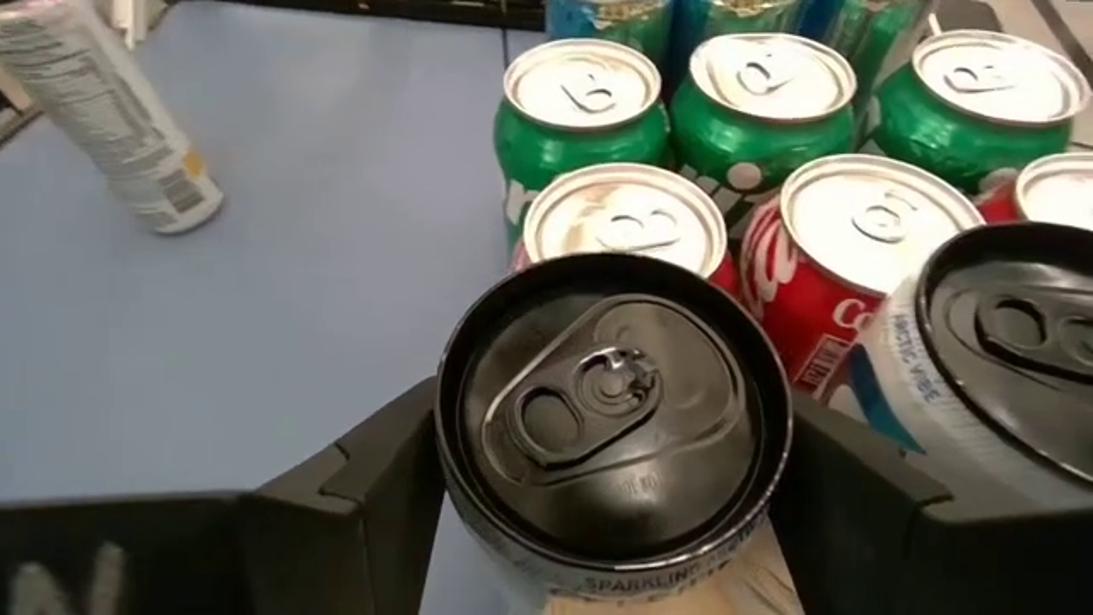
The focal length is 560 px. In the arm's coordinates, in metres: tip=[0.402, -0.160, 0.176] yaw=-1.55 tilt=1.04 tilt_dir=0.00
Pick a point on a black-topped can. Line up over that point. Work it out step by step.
Black-topped can: at (610, 419)
Spot straight below the gripper: (602, 404)
Offset right in the picture ≈ 0.000 m
Offset up in the picture ≈ -0.012 m
Picture right, in the arm's axes = (cos(yaw), sin(yaw)) = (cos(-1.55), sin(-1.55)) = (0.021, -1.000)
Picture up, in the arm's axes = (-sin(yaw), cos(yaw)) = (1.000, 0.021)
Move = offset right × picture right + offset up × picture up = 0.000 × (0.021, -1.000) + (-0.012) × (1.000, 0.021) = (-0.012, 0.000) m
New position = tip + move = (0.402, -0.160) + (-0.012, 0.000) = (0.390, -0.160) m
Distance to move = √((-0.012)² + 0.000²) = 0.012 m
Lined up before moving (within 0.02 m)? 0.012 < 0.02, so yes
